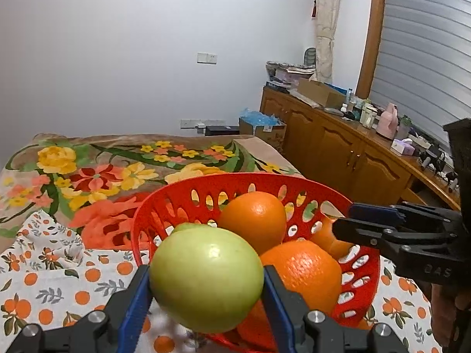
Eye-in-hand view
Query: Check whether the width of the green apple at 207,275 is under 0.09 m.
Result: Yes
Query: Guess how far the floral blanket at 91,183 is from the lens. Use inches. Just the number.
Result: 34.1
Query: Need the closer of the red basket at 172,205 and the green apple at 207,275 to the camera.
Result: green apple
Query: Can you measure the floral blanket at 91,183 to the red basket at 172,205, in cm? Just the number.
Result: 74.8
